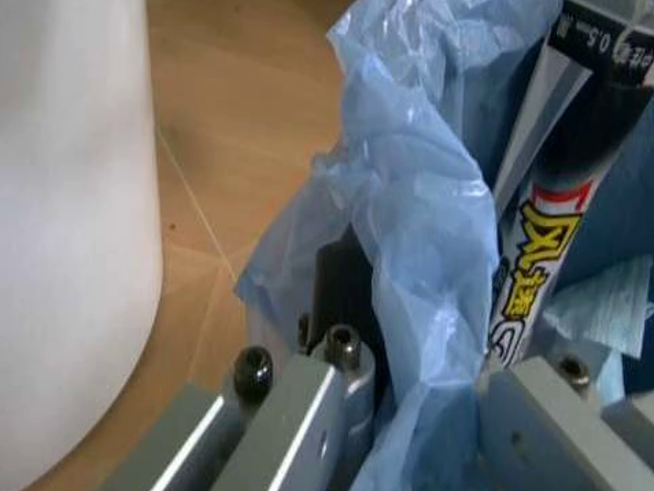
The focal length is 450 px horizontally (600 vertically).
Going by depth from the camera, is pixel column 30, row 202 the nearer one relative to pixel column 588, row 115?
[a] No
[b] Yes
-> a
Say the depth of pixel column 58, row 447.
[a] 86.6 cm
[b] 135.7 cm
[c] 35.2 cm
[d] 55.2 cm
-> c
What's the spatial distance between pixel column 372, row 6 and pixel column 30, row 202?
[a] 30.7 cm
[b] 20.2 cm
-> b
